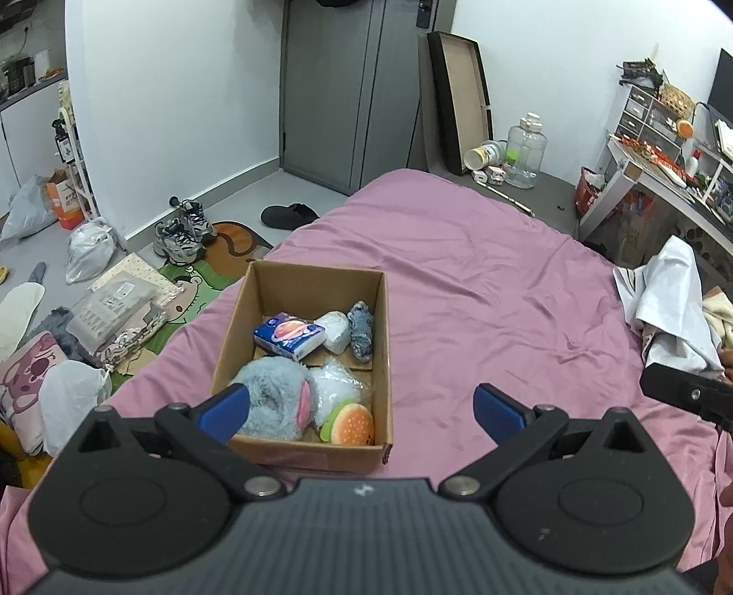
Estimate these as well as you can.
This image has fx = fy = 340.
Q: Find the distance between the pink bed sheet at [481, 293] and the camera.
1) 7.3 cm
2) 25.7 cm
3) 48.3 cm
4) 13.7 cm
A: 3) 48.3 cm
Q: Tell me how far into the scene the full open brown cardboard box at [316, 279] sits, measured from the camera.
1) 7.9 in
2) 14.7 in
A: 2) 14.7 in
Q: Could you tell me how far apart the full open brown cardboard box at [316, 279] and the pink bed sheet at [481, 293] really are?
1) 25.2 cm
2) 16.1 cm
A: 1) 25.2 cm
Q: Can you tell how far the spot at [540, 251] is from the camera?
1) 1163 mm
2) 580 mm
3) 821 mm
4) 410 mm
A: 2) 580 mm
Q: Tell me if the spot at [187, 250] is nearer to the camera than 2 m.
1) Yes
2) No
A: 1) Yes
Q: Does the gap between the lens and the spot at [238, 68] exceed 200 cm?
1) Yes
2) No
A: 2) No
